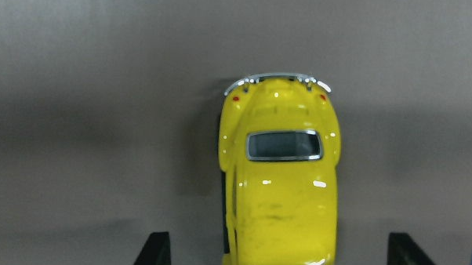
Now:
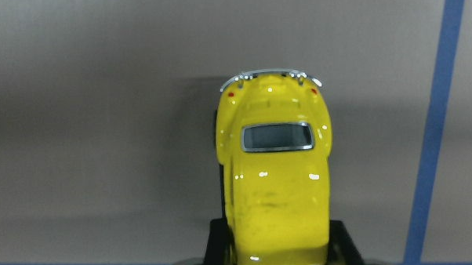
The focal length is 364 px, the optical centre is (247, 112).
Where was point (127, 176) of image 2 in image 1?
[153, 215]
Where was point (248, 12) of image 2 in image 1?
[290, 35]
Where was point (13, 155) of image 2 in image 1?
[32, 191]
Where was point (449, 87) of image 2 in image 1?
out of view
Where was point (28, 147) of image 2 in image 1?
[48, 183]
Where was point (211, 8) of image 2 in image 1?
[248, 31]
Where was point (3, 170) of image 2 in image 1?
[21, 207]
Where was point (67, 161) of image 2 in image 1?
[89, 197]
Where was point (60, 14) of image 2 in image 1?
[84, 39]
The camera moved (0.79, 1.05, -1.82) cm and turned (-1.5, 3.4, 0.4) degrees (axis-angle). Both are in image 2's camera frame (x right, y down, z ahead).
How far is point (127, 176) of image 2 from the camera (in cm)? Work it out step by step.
In image 1: (153, 215)
Lens distortion: small
Corrected for the turn = (153, 215) rotated by (1.5, -3.4, -0.4) degrees = (131, 207)
Disparity in y = 207 - 176 = 31 px
Pixels from centre = 207 - 112 = 95 px
Depth = (focal length * move down - pixels from centre * move ahead) / disparity = (364 * 1.05 - 95 * (-1.82)) / 31 = (382.2 - (-172.9)) / 31 = 555.1 / 31 = 17.9 cm
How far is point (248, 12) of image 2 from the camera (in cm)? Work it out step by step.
In image 1: (290, 35)
Lens distortion: small
Corrected for the turn = (290, 35) rotated by (1.5, -3.4, -0.4) degrees = (268, 25)
Disparity in x = 268 - 248 = 20 px
Pixels from centre = 268 - 247 = 21 px
Depth = (focal length * move right - pixels from centre * move ahead) / disparity = (364 * 0.79 - 21 * (-1.82)) / 20 = (287.56 - (-38.22)) / 20 = 325.78 / 20 = 16.3 cm
